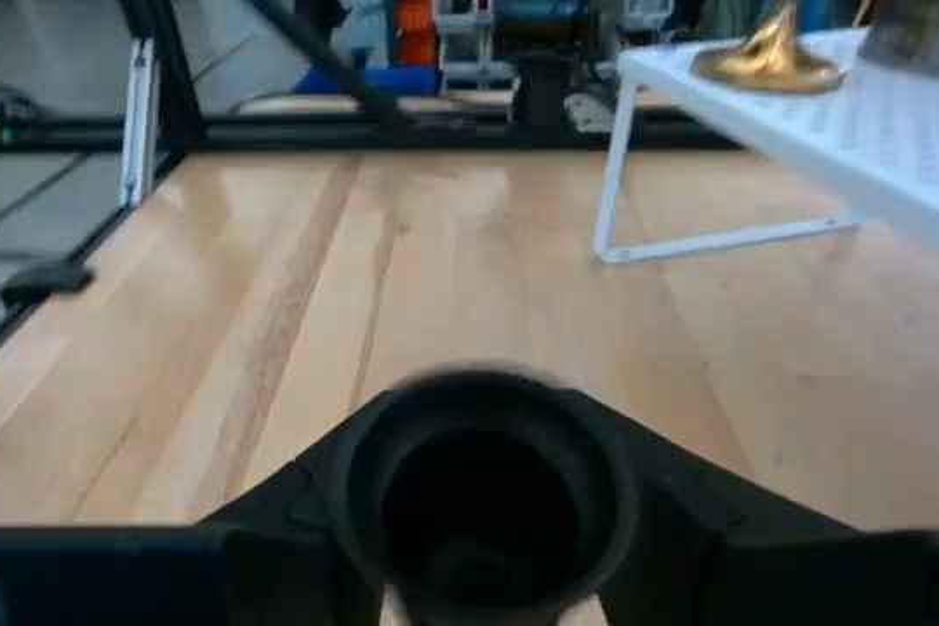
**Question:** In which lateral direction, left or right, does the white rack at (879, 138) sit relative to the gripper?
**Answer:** right

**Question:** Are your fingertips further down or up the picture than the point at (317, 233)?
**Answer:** down

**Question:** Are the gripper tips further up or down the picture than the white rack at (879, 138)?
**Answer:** down

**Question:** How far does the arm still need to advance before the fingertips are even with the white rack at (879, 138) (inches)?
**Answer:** 4.7 inches

